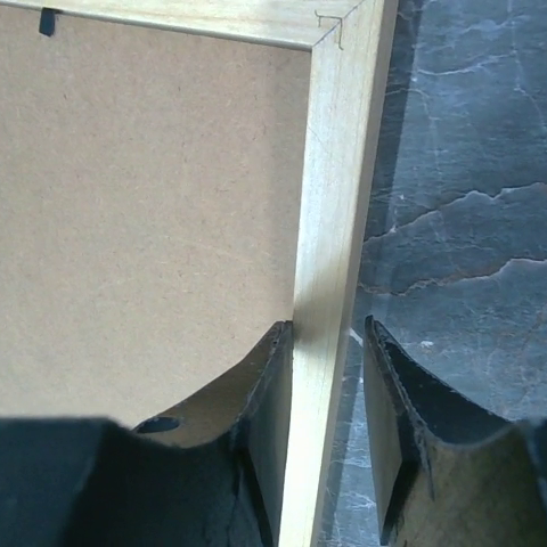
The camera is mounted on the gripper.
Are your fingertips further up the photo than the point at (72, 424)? yes
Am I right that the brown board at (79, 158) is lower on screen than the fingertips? no
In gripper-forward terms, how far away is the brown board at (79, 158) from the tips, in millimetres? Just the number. 50
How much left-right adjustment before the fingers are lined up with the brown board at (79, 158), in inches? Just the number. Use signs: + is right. -3
